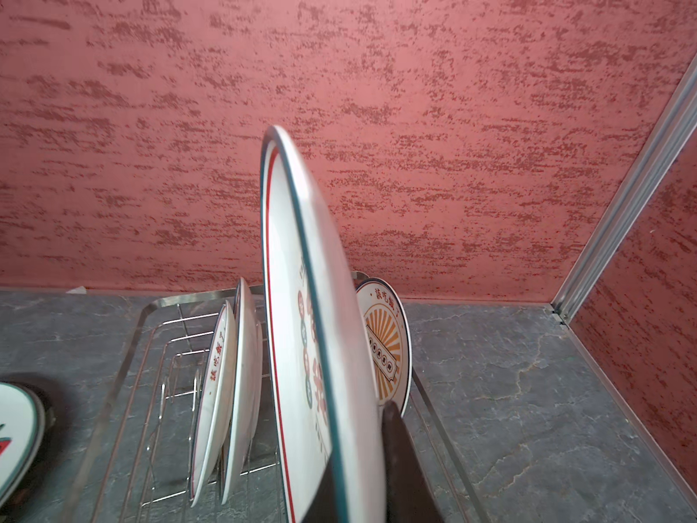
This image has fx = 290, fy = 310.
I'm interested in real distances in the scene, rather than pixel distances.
> How much distance lies between the spot at (505, 414) and the spot at (444, 71), point to point?
about 455 millimetres
> Please give distance of the spot at (568, 24) from the spot at (256, 48).
about 393 millimetres
> At what distance from the camera does the spot at (444, 71) appear?
about 376 millimetres
> What's the distance from my viewpoint to the spot at (52, 284)?
about 588 millimetres
